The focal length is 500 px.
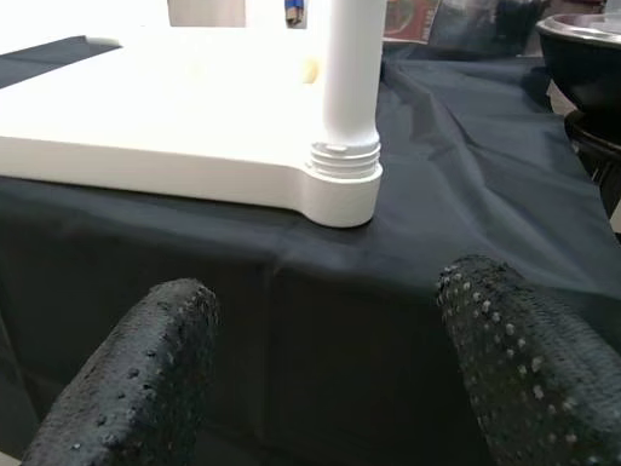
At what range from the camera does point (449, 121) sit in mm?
500

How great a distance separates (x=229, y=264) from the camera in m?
0.32

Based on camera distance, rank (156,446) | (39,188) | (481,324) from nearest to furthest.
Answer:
(156,446) → (481,324) → (39,188)

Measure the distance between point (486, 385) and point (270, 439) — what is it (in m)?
0.34

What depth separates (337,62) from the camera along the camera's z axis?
0.31 meters

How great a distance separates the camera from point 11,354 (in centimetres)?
46.2

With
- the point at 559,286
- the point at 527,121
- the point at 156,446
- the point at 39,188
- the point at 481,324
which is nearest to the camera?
the point at 156,446

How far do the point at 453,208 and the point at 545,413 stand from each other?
314 mm

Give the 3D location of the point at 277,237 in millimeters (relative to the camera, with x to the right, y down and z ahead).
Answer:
(-22, 3, 327)

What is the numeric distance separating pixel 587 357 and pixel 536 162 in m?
0.41

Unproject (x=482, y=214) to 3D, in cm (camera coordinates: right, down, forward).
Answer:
(12.4, -1.3, 36.1)

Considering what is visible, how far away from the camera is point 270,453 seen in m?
0.39

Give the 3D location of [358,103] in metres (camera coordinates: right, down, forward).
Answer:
(0.031, -0.084, 0.323)

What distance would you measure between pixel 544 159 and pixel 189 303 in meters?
0.44

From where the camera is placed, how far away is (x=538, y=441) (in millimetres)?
68

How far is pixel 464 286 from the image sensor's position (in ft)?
0.30

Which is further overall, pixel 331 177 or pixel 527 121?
pixel 527 121

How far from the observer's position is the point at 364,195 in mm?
339

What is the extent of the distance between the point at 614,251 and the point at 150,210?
1.040 feet

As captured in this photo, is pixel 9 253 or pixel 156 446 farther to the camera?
pixel 9 253

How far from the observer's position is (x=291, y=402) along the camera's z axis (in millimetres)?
356

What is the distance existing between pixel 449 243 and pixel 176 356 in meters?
0.28

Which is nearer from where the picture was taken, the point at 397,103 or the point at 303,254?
the point at 303,254
